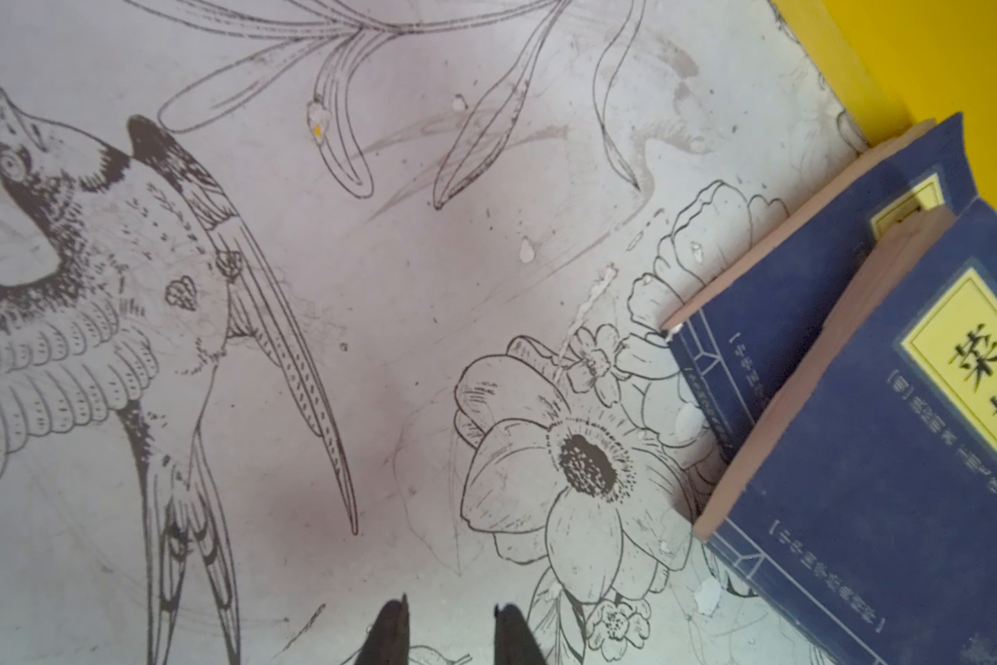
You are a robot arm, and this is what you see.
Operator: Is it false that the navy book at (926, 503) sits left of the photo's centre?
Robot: yes
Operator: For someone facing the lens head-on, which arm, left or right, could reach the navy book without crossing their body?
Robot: left
